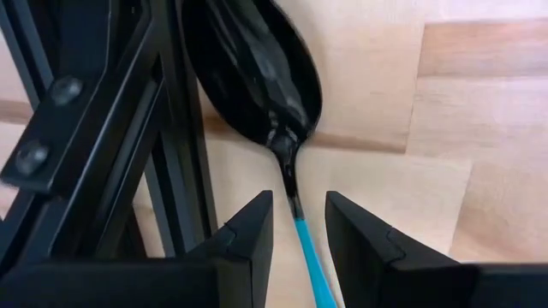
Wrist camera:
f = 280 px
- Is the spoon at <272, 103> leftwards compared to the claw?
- yep
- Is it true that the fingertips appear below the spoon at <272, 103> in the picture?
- yep
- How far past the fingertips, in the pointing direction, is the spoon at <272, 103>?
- roughly 7 millimeters
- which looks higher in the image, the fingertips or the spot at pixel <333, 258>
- the fingertips
